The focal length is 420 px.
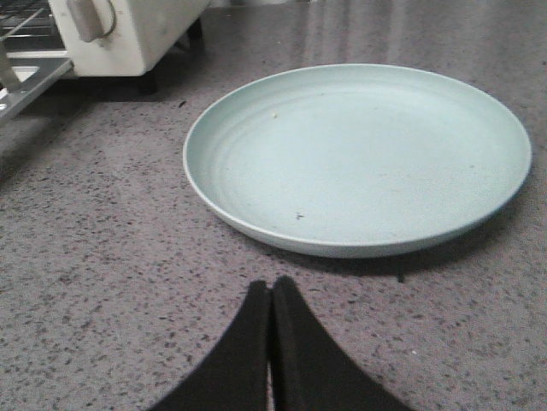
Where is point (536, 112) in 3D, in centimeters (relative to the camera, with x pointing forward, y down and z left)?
(31.1, -6.1, -19.5)

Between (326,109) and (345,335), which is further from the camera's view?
(326,109)

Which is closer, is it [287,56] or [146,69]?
[146,69]

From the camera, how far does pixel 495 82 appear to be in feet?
1.162

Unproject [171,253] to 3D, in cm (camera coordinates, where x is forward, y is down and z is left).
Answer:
(22.5, 3.1, 5.3)

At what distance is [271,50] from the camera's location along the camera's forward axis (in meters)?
0.455

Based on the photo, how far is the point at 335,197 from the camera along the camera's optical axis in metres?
0.247

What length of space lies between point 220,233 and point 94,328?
7.7cm

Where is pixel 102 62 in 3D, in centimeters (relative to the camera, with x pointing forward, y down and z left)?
(34.4, -10.7, 13.6)

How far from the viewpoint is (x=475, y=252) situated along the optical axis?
21.0cm

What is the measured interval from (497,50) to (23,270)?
1.419 feet

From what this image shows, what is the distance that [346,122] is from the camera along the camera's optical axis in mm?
313

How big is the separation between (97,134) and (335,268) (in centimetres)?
22.6

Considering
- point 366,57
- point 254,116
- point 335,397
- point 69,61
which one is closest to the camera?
point 335,397

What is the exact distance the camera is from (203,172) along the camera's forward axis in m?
0.262

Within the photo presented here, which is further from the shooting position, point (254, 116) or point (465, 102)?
point (254, 116)

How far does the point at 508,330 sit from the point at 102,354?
17.1cm

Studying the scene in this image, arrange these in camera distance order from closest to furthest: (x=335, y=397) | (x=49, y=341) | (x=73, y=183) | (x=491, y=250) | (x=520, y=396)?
(x=335, y=397) < (x=520, y=396) < (x=49, y=341) < (x=491, y=250) < (x=73, y=183)

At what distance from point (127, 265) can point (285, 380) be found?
0.171 metres

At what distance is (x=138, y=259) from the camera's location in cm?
22.4

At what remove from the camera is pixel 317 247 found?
7.57 inches

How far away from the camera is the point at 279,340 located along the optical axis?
8.3 cm

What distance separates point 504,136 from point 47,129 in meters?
0.333
